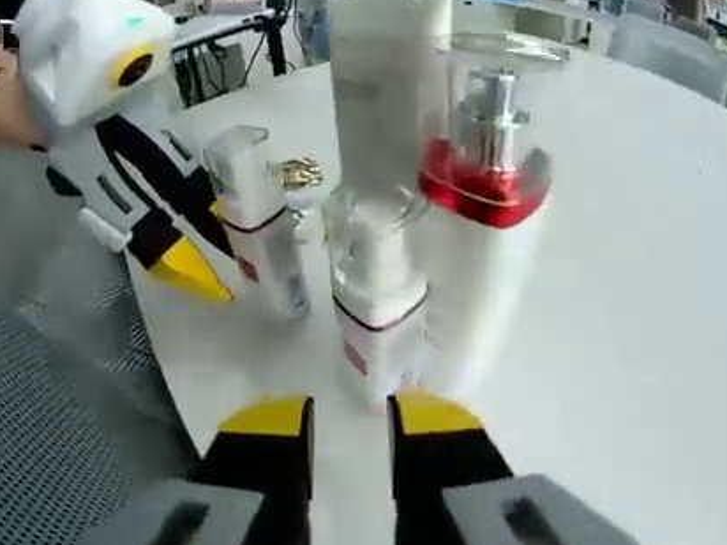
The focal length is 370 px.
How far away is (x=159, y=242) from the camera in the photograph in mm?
172

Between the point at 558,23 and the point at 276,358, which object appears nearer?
the point at 276,358

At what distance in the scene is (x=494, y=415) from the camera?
175 millimetres

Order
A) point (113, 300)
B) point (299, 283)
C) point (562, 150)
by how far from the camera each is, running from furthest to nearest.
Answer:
point (562, 150) > point (113, 300) > point (299, 283)

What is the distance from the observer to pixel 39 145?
130mm

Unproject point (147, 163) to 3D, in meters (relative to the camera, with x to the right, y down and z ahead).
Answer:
(-0.130, -0.063, 0.189)

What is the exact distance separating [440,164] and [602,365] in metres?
0.167

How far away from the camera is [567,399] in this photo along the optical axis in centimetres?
17.3

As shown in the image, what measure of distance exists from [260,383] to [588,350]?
19.3 centimetres

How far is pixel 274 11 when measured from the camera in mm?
565

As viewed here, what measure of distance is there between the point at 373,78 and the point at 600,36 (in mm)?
2345

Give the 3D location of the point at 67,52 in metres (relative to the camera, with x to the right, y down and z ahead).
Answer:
(-0.128, -0.090, 0.100)

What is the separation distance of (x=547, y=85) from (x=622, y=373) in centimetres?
54.4

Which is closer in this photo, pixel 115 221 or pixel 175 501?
pixel 175 501

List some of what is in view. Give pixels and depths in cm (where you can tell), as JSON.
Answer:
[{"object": "red-collared pump bottle", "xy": [491, 170], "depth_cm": 9.8}, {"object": "tube", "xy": [390, 55], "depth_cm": 10.6}, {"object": "small clear-capped bottle", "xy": [376, 284]}]

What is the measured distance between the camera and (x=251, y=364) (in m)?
0.208

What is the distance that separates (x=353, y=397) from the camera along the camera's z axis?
0.623 feet

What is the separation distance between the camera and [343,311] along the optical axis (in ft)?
0.449
